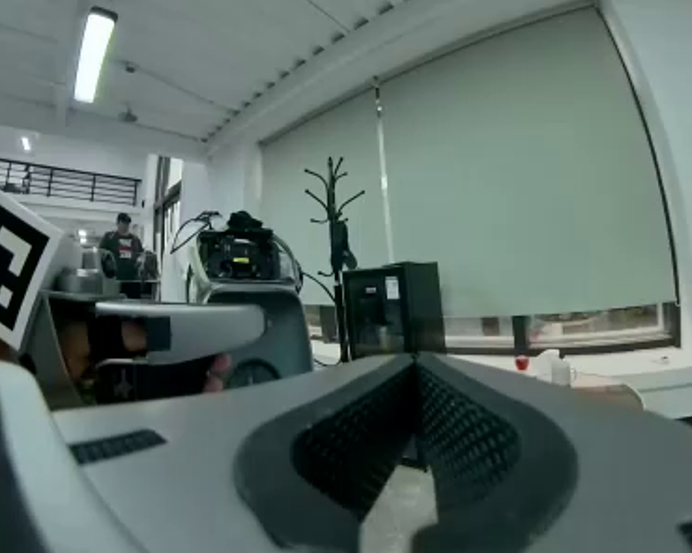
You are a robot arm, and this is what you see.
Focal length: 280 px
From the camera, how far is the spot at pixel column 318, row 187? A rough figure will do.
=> Estimated at 8 ft.
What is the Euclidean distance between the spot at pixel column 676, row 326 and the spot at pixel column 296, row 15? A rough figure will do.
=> Approximately 11 ft.
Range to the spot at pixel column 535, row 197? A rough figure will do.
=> 4 ft, roughly.
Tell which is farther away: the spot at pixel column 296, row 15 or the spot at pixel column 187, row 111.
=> It's the spot at pixel column 187, row 111.
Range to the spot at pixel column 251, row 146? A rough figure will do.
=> The depth is 10 ft.
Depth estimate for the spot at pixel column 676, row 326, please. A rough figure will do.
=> 3 ft or so.
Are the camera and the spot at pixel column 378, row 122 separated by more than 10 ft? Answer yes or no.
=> no
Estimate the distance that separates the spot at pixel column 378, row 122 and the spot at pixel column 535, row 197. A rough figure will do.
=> 4 ft
